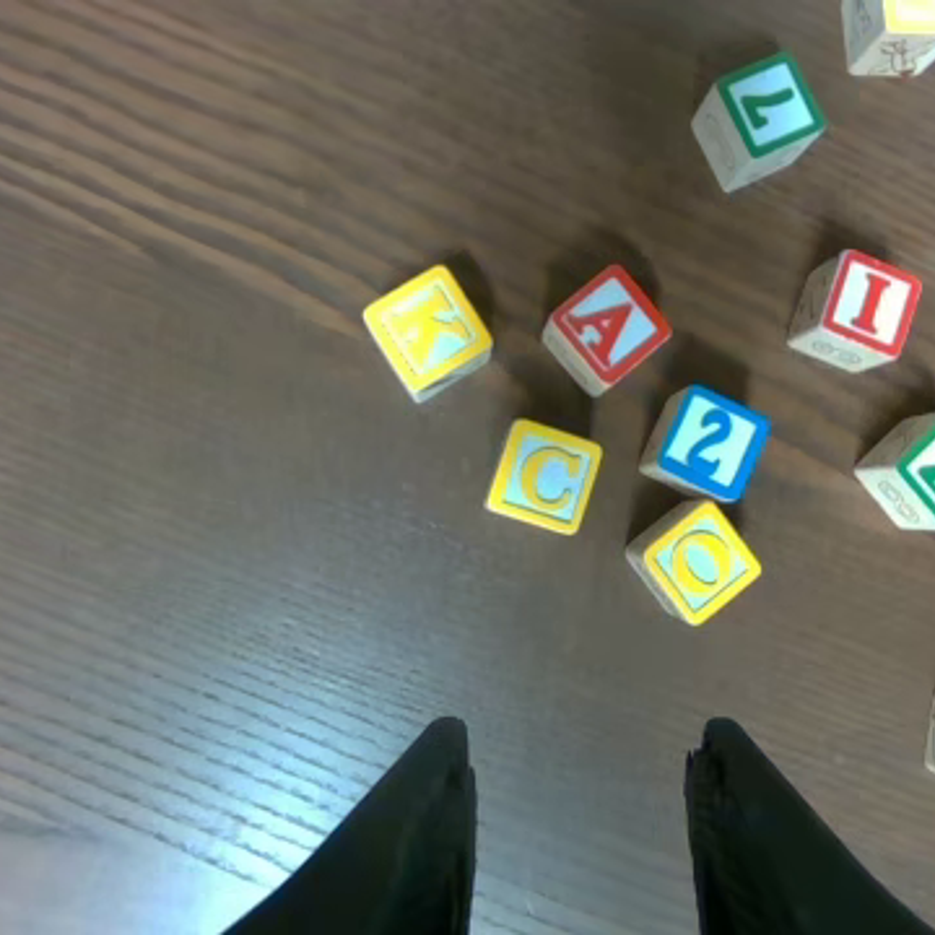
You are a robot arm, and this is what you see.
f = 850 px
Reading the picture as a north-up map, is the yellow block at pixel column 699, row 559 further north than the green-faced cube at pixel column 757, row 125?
No.

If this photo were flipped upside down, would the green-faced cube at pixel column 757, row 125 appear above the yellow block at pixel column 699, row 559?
No.

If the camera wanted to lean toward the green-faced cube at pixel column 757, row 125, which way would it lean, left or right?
Right.

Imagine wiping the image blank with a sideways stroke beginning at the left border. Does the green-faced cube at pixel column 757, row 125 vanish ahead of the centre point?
No.

